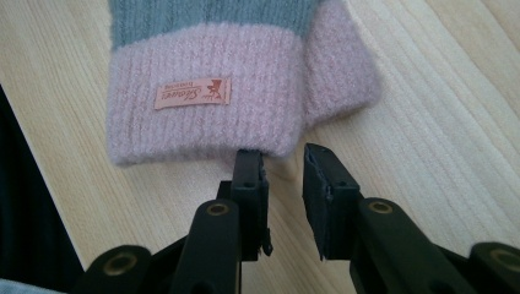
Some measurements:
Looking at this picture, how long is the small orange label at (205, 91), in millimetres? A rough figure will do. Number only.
30
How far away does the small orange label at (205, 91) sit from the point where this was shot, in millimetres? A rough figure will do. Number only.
108
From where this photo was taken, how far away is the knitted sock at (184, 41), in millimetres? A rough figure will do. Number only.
113
